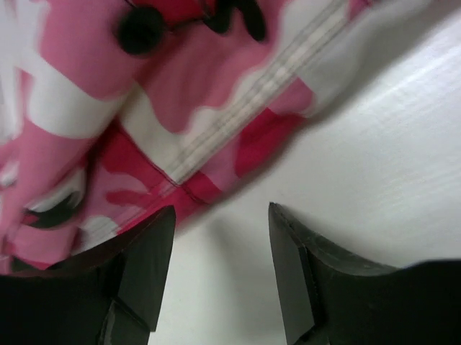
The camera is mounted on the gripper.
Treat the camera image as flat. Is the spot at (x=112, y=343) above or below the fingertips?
below

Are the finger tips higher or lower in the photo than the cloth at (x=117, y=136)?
lower

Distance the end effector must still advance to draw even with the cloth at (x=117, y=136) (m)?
about 0.030 m

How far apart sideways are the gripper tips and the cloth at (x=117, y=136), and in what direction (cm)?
left: 5.4 cm

